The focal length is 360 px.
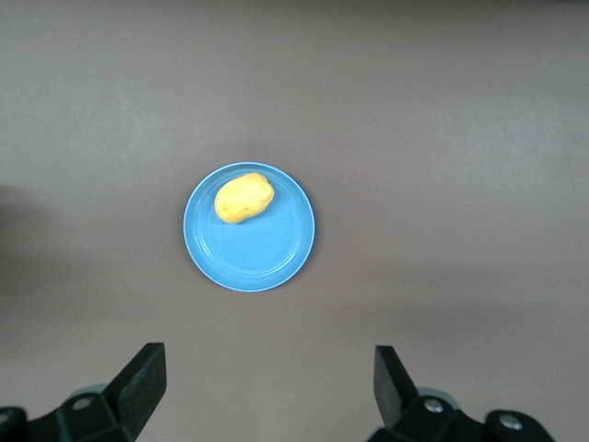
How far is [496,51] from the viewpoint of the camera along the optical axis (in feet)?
1.762

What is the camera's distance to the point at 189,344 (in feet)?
1.904

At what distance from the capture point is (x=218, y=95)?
0.541m

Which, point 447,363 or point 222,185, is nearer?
point 222,185

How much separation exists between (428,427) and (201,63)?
0.561 meters

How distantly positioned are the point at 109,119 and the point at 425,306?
1.900ft

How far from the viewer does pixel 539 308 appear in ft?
1.892

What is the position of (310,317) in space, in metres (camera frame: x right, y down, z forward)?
(0.022, 0.153, 0.577)

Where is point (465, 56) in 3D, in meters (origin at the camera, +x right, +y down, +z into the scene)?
(0.257, -0.253, 0.537)

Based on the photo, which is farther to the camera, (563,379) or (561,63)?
(563,379)

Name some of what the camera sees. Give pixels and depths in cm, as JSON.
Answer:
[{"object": "flat blue plate", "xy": [266, 259], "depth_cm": 56.2}, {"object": "yellow-orange potato", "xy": [244, 197], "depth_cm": 51.0}]

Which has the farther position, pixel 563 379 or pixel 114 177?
pixel 563 379

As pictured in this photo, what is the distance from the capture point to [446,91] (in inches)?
21.35

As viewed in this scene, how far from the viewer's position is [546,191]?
559 mm

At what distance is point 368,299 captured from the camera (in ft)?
1.884

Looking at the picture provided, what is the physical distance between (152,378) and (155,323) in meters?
0.485

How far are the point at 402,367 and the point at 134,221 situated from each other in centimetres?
52.5

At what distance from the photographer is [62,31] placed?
0.530 meters
